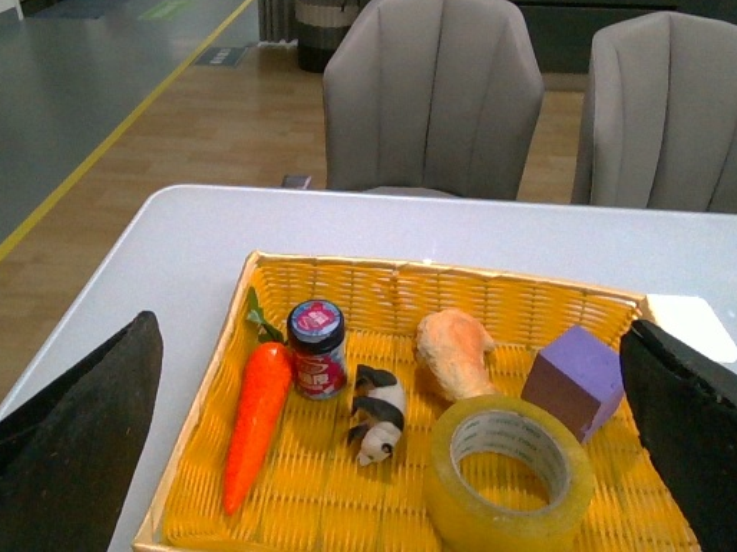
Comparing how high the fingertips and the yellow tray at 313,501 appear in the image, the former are higher.
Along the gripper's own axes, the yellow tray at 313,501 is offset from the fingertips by 23 mm to the left, 315 mm down and 176 mm forward.
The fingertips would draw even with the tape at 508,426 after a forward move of 212 mm.
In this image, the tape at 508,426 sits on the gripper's right.
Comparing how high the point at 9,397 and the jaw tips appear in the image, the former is lower.
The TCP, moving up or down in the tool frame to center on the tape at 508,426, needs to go 279 mm down.
